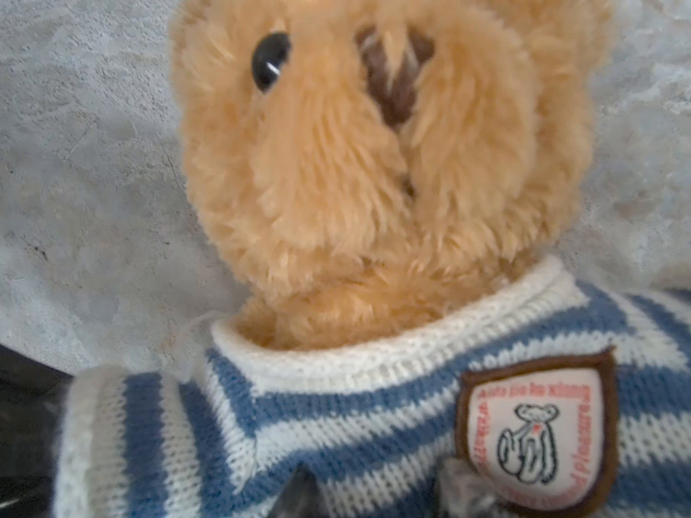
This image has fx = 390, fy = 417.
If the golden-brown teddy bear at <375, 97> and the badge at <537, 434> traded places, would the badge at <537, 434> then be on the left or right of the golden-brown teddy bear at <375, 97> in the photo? left
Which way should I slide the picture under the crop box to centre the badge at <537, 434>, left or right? left
